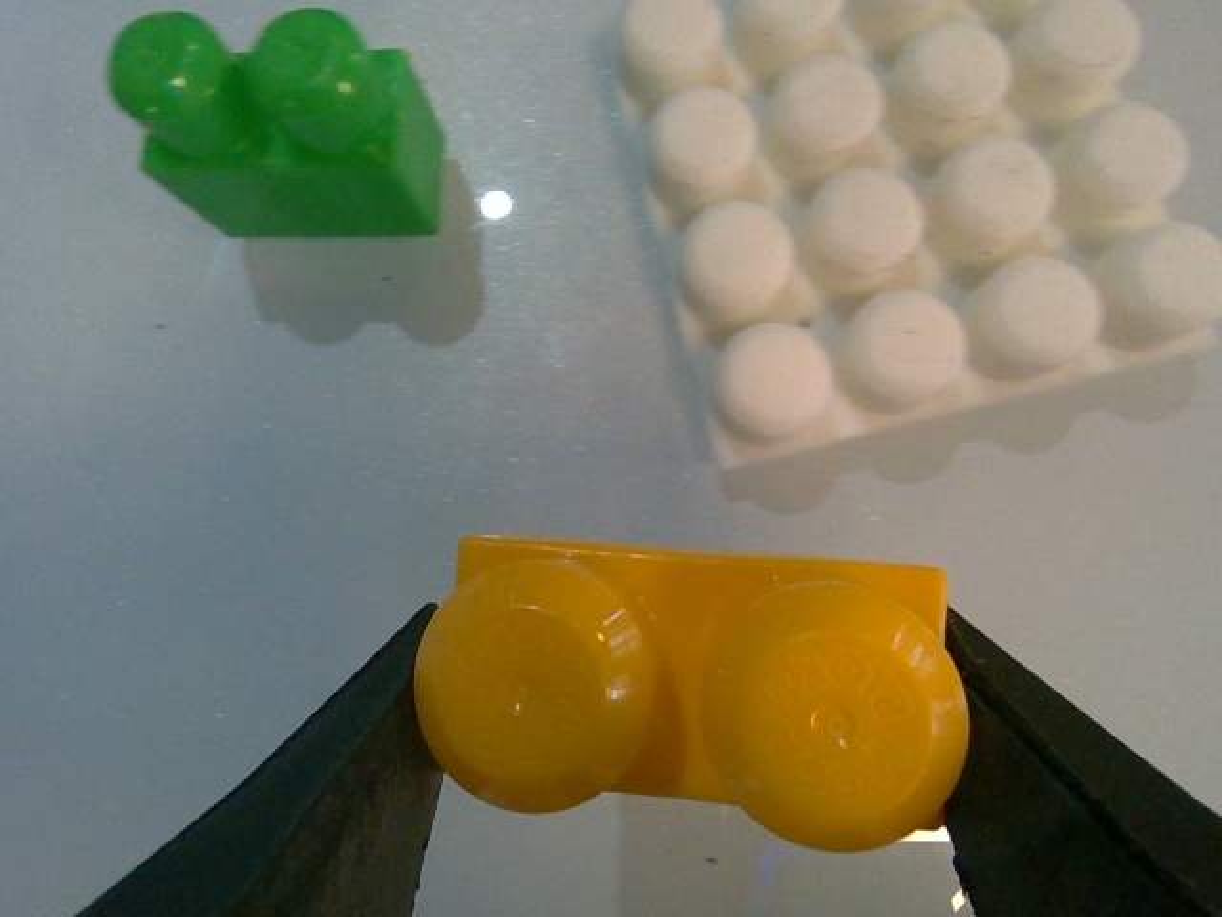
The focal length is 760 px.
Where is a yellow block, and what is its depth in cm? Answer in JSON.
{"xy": [697, 698], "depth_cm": 8.8}
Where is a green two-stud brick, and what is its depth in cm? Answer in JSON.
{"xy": [289, 125], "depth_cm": 16.4}
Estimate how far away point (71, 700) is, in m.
0.199
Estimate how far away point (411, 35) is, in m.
0.225
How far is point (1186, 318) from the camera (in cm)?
17.3
